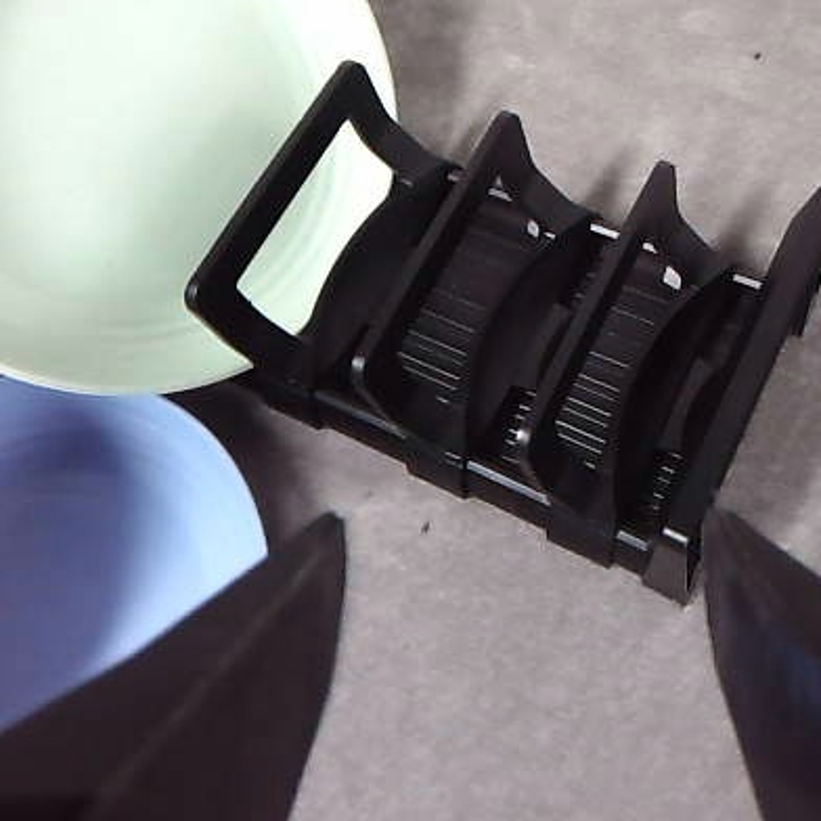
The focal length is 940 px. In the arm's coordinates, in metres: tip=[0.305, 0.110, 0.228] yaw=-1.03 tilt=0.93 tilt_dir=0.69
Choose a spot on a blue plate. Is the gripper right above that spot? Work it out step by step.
Blue plate: pixel (38, 528)
Going straight down, the gripper lands at: (642, 746)
Error right in the picture ≈ -0.215 m
Error up in the picture ≈ 0.075 m
Picture right, in the arm's axes = (cos(yaw), sin(yaw)) = (cos(-1.03), sin(-1.03)) = (0.515, -0.857)
Picture up, in the arm's axes = (-sin(yaw), cos(yaw)) = (0.857, 0.515)
Move = error right × picture right + error up × picture up = -0.215 × (0.515, -0.857) + 0.075 × (0.857, 0.515) = (-0.046, 0.223) m
New position = tip + move = (0.305, 0.110) + (-0.046, 0.223) = (0.259, 0.333) m
Distance to move = √((-0.046)² + 0.223²) = 0.228 m
Lined up (within 0.02 m)? 0.228 ≥ 0.02, so no
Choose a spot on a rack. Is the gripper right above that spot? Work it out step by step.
Rack: pixel (566, 369)
Going straight down, the gripper lands at: (642, 746)
Error right in the picture ≈ -0.010 m
Error up in the picture ≈ 0.089 m
Picture right, in the arm's axes = (cos(yaw), sin(yaw)) = (cos(-1.03), sin(-1.03)) = (0.515, -0.857)
Picture up, in the arm's axes = (-sin(yaw), cos(yaw)) = (0.857, 0.515)
Move = error right × picture right + error up × picture up = -0.010 × (0.515, -0.857) + 0.089 × (0.857, 0.515) = (0.071, 0.054) m
New position = tip + move = (0.305, 0.110) + (0.071, 0.054) = (0.376, 0.164) m
Distance to move = √(0.071² + 0.054²) = 0.089 m
Lined up (within 0.02 m)? 0.089 ≥ 0.02, so no
